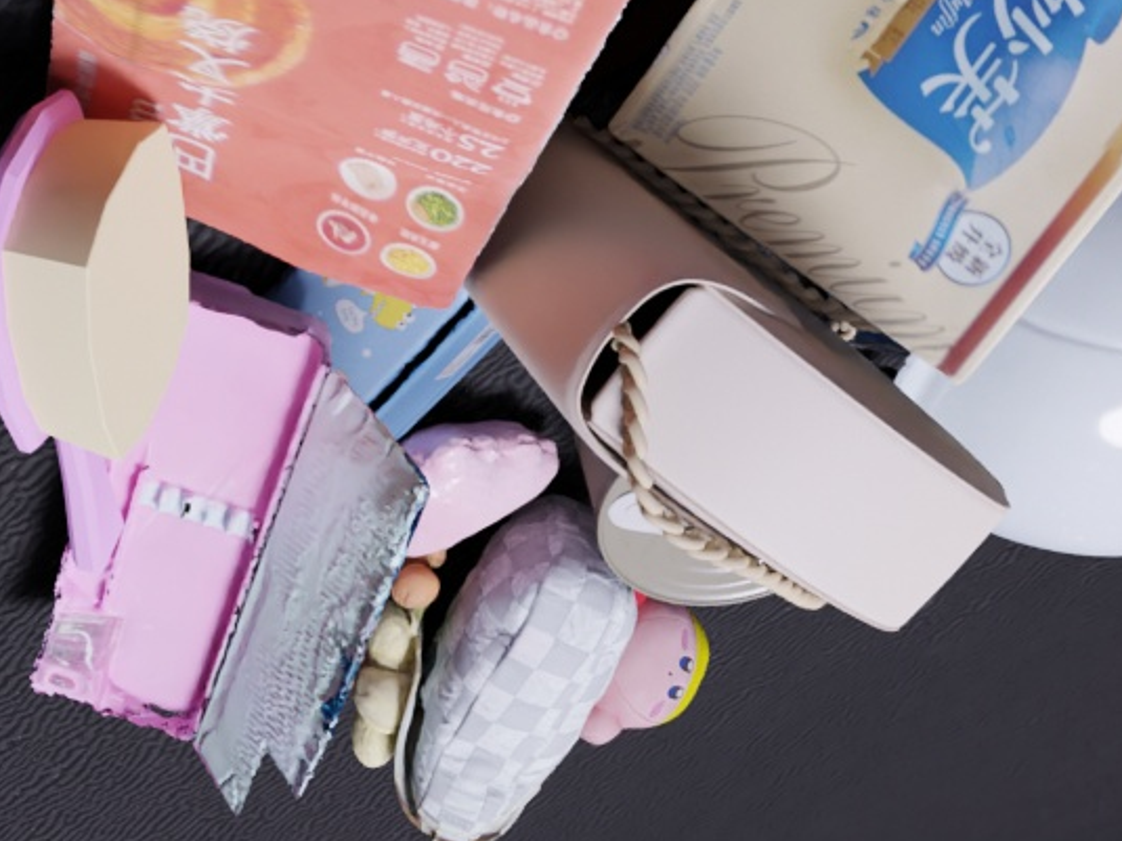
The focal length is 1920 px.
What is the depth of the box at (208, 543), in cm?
81.1
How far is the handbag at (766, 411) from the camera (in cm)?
71.1
